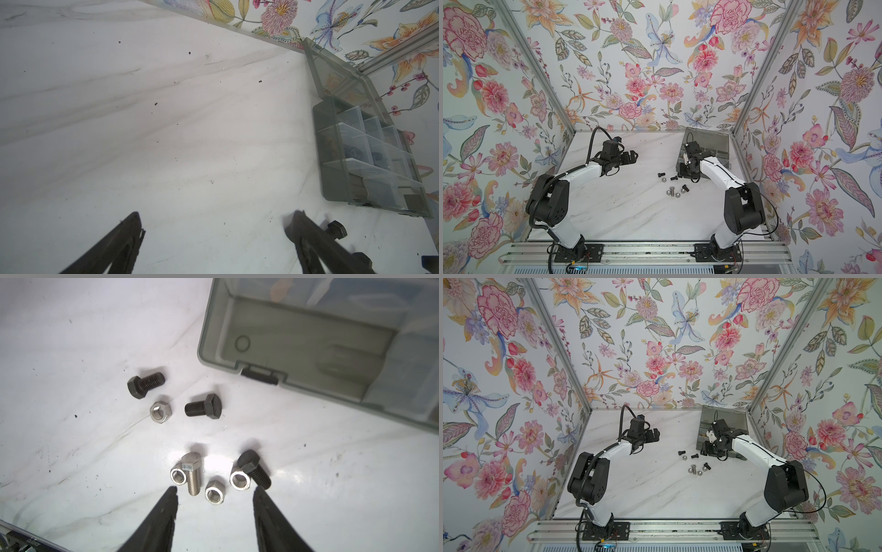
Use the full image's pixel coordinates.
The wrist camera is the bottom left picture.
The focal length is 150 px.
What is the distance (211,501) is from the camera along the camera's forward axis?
0.629ft

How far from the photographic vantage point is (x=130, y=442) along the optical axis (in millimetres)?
229

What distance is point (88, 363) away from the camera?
0.23m

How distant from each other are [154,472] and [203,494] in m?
0.08

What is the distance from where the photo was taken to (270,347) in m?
0.16

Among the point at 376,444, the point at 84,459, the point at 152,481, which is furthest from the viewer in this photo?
the point at 84,459

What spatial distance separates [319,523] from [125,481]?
0.27m

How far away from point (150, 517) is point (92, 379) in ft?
0.78

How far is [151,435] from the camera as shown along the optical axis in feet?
0.71

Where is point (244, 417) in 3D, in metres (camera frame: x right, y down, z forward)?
(0.034, 0.008, 0.176)

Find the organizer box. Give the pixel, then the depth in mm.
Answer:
(208,349), 140 mm

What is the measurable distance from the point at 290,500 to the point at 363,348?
0.16m

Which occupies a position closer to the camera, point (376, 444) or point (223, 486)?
point (376, 444)

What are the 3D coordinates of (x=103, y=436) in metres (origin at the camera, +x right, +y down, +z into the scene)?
(-0.173, 0.039, 0.241)

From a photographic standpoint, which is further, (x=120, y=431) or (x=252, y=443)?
(x=120, y=431)

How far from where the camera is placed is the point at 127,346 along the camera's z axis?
203 millimetres

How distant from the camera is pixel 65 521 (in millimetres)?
311

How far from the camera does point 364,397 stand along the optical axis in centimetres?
14.1
